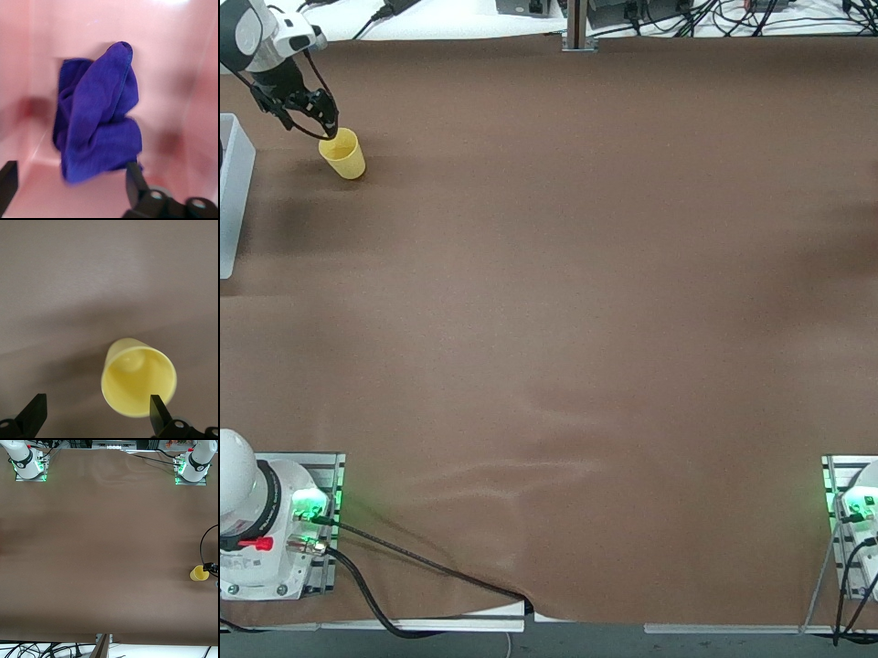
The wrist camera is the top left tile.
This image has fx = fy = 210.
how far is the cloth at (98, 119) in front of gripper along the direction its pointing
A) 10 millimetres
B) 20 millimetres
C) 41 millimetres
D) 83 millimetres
D)
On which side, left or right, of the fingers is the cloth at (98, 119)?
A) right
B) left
A)
